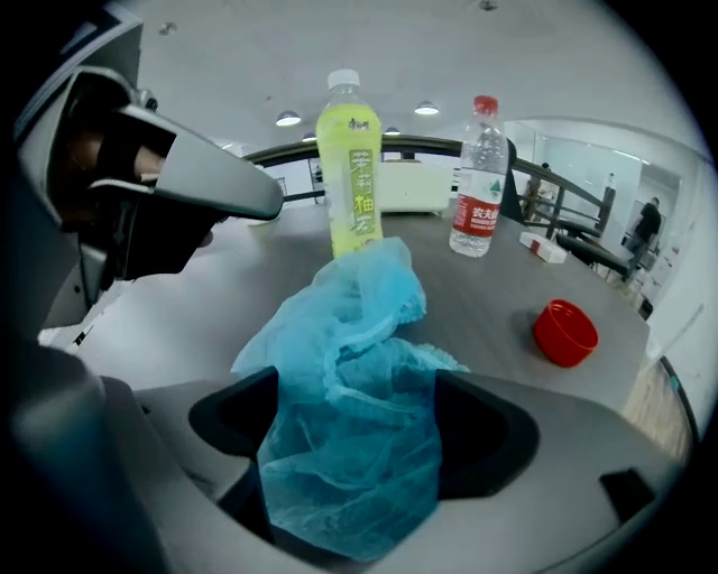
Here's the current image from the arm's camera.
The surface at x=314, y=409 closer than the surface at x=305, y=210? yep
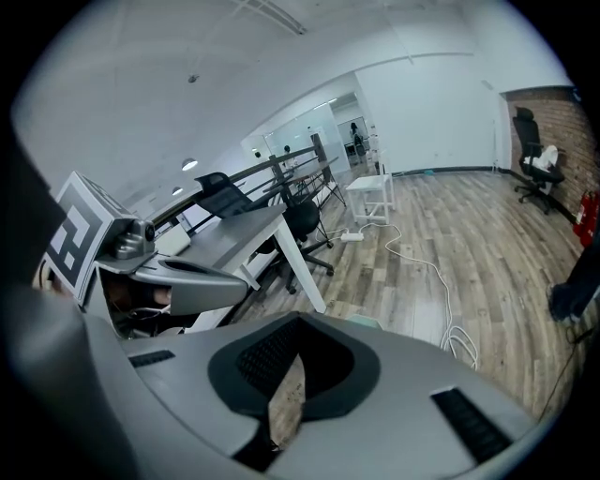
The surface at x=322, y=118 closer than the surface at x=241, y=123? nope
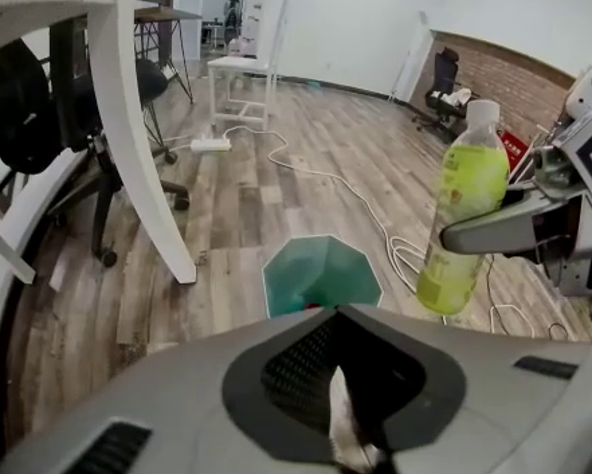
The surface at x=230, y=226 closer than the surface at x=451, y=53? yep
